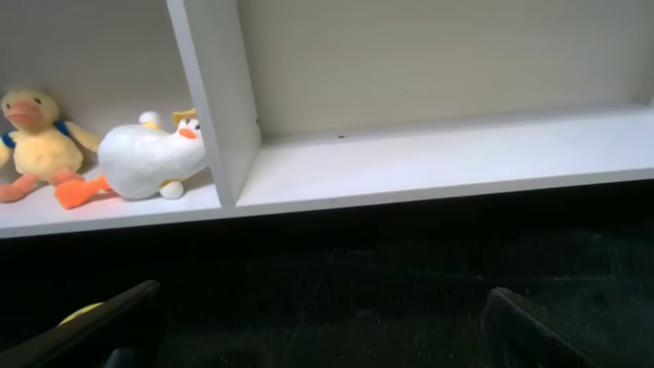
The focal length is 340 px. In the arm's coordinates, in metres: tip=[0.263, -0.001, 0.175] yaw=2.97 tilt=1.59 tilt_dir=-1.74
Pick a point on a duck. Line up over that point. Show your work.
Duck: pixel (37, 143)
Spot straight below the gripper: below the picture
Error right in the picture ≈ -0.337 m
Error up in the picture ≈ 0.277 m
Picture right, in the arm's axes = (cos(yaw), sin(yaw)) = (cos(2.97), sin(2.97)) = (-0.985, 0.171)
Picture up, in the arm's axes = (-sin(yaw), cos(yaw)) = (-0.171, -0.985)
Move = error right × picture right + error up × picture up = -0.337 × (-0.985, 0.171) + 0.277 × (-0.171, -0.985) = (0.285, -0.330) m
New position = tip + move = (0.263, -0.001) + (0.285, -0.330) = (0.548, -0.331) m
Distance to move = √(0.285² + (-0.330)²) = 0.436 m
Lined up before the move (within 0.02 m)? 0.436 ≥ 0.02, so no
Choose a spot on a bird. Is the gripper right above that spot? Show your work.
Bird: pixel (153, 163)
Spot straight below the gripper: below the picture
Error right in the picture ≈ -0.173 m
Error up in the picture ≈ 0.216 m
Picture right, in the arm's axes = (cos(yaw), sin(yaw)) = (cos(2.97), sin(2.97)) = (-0.985, 0.171)
Picture up, in the arm's axes = (-sin(yaw), cos(yaw)) = (-0.171, -0.985)
Move = error right × picture right + error up × picture up = -0.173 × (-0.985, 0.171) + 0.216 × (-0.171, -0.985) = (0.133, -0.242) m
New position = tip + move = (0.263, -0.001) + (0.133, -0.242) = (0.396, -0.243) m
Distance to move = √(0.133² + (-0.242)²) = 0.276 m
Lined up (within 0.02 m)? 0.276 ≥ 0.02, so no
